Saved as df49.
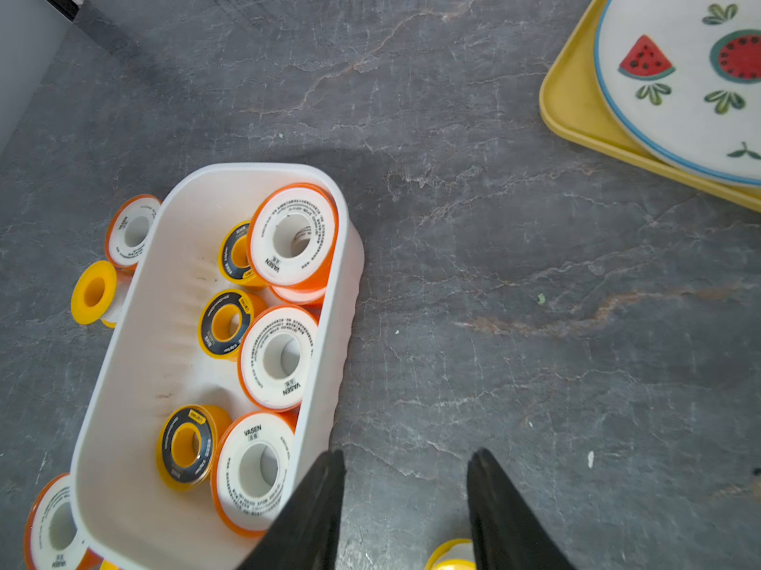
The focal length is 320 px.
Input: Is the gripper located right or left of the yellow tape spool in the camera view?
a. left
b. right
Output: b
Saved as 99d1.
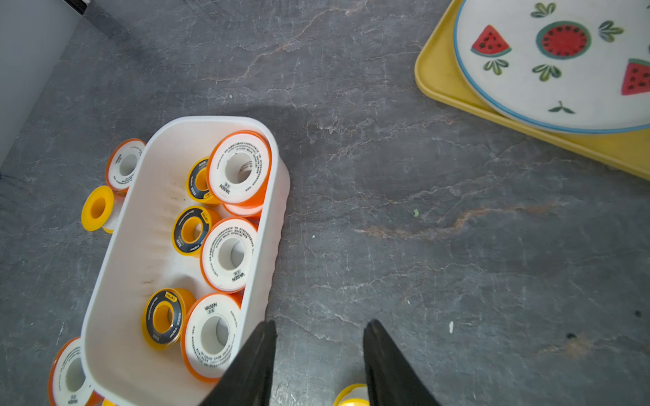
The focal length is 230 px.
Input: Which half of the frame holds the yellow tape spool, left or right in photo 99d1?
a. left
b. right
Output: a
